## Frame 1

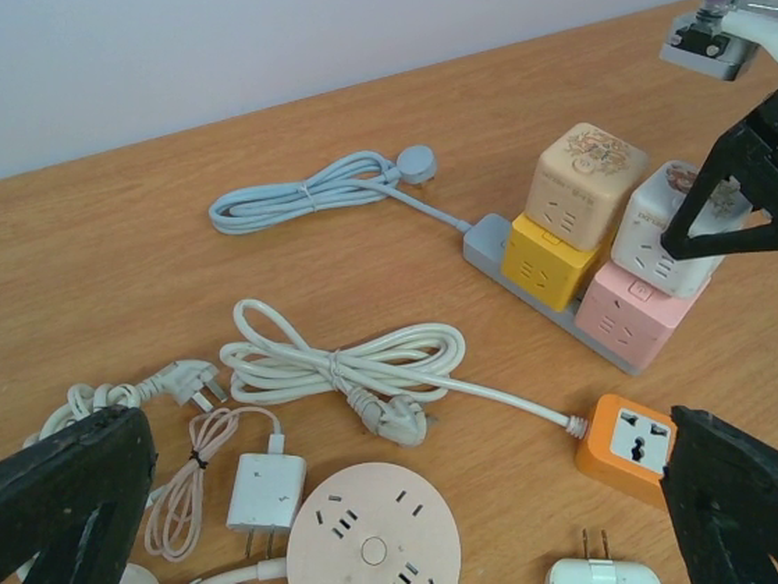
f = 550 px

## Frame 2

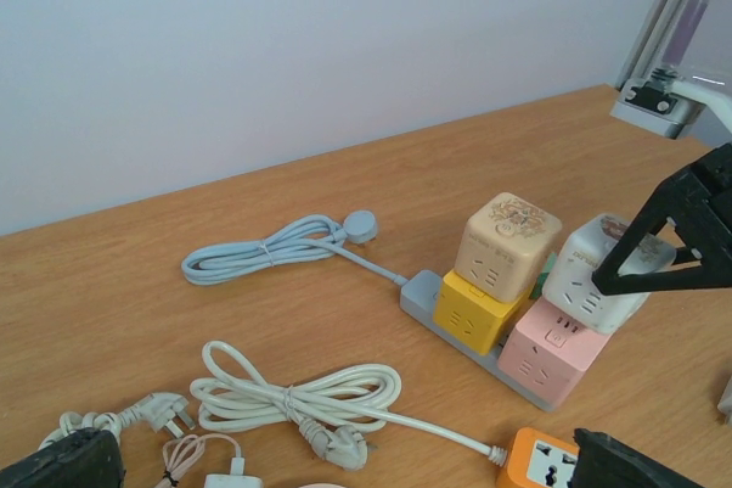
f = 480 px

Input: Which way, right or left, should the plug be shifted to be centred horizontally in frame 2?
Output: left
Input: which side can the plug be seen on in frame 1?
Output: left
